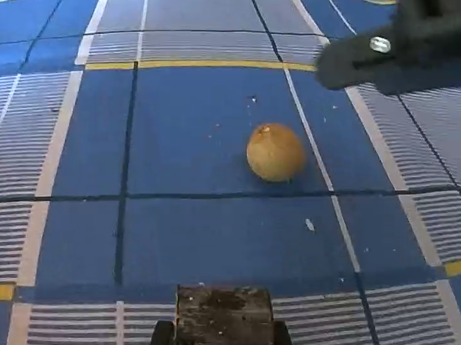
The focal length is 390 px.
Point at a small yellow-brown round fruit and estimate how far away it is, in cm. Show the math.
Location: (276, 155)
Opposite edges: (253, 131), (295, 174)
Apparent size = sqrt((295 - 253)^2 + (174 - 131)^2) = 60 px
True size: about 2.7 cm
Distance = focal length * true size / apparent size = 390 * 2.7 / 60 = 17.6 cm
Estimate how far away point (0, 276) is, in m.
0.138
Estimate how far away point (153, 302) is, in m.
0.140
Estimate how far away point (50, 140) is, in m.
0.186
